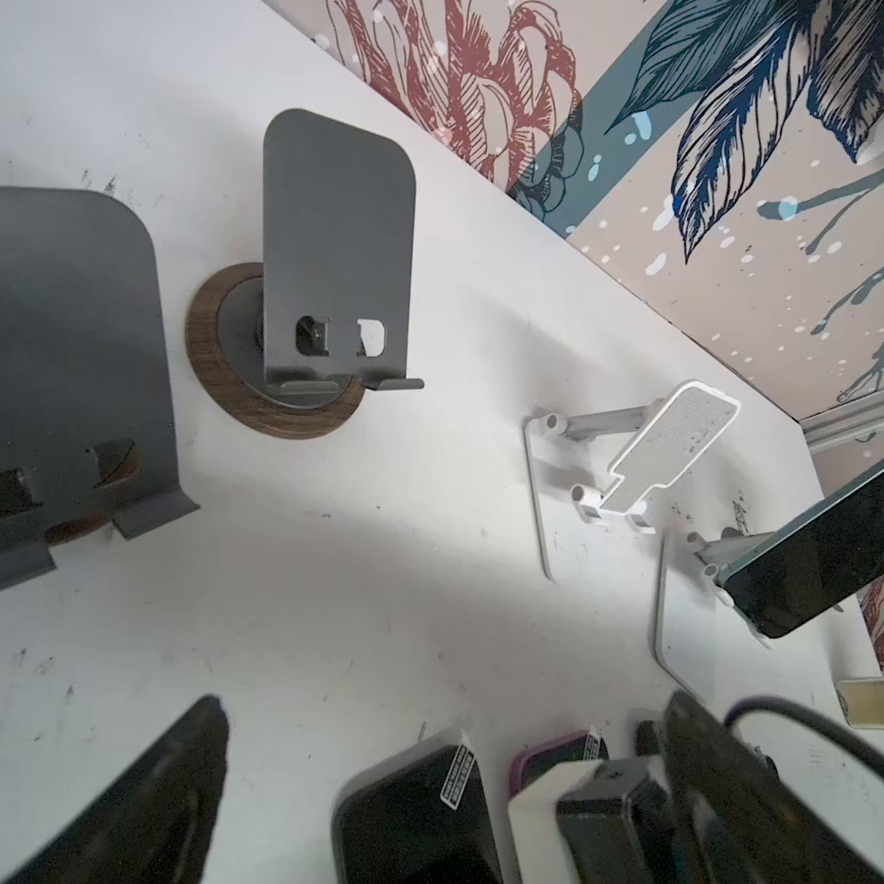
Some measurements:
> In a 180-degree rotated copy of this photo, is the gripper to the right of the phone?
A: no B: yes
B
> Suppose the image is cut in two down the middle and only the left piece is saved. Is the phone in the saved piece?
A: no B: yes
A
